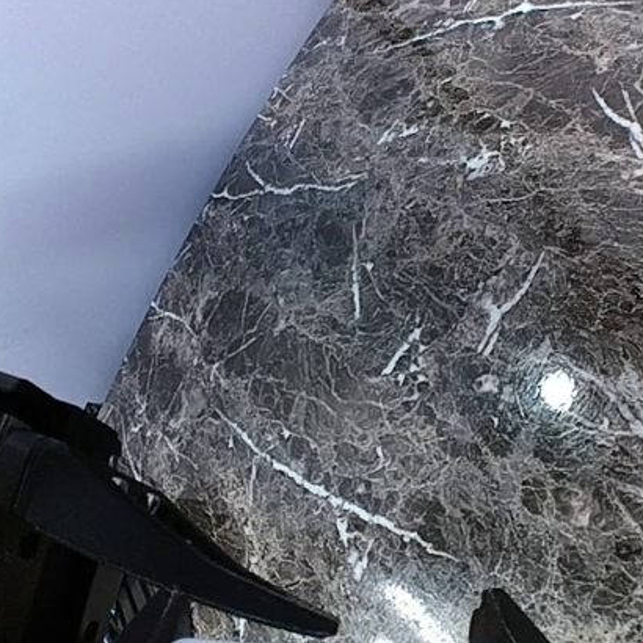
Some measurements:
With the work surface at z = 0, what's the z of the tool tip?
18.0 centimeters

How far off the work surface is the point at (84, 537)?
21.4 centimeters

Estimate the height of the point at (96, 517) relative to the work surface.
21.2 centimeters

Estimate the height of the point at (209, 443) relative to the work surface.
0.0 centimeters

